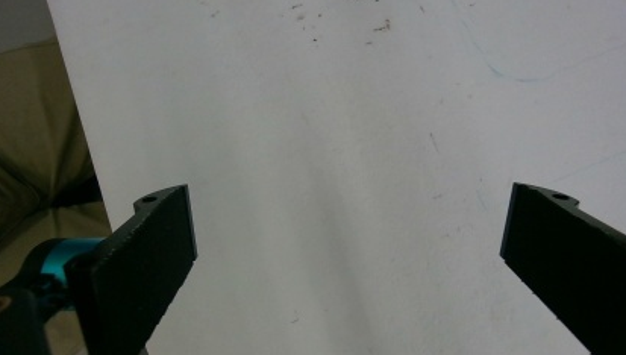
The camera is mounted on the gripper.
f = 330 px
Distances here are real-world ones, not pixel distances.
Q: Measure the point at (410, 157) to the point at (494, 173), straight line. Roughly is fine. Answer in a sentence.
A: A straight line from the point at (410, 157) to the point at (494, 173) would be 61 mm long.
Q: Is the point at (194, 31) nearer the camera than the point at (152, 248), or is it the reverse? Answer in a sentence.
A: Between the point at (194, 31) and the point at (152, 248), the one that comes first in depth is the point at (152, 248).
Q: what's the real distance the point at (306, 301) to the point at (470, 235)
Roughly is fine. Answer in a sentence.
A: Measured in 3D, the distance from the point at (306, 301) to the point at (470, 235) is 120 mm.
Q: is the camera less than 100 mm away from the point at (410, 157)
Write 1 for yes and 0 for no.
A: 0
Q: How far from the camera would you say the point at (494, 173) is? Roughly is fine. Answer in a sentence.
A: The camera is separated from the point at (494, 173) by 233 mm.
